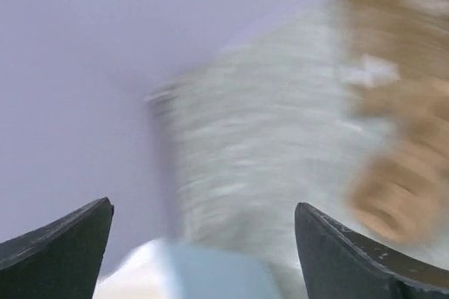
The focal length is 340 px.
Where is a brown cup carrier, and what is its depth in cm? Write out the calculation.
Pixel: (400, 198)
Opposite edges: (377, 233), (424, 163)
Apparent size = sqrt((424 - 377)^2 + (233 - 163)^2) = 84 px
True size: about 10.5 cm
Distance = focal length * true size / apparent size = 340 * 10.5 / 84 = 42.5 cm
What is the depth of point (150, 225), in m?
0.606
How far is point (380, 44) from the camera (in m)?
0.527
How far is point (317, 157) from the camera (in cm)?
55.3
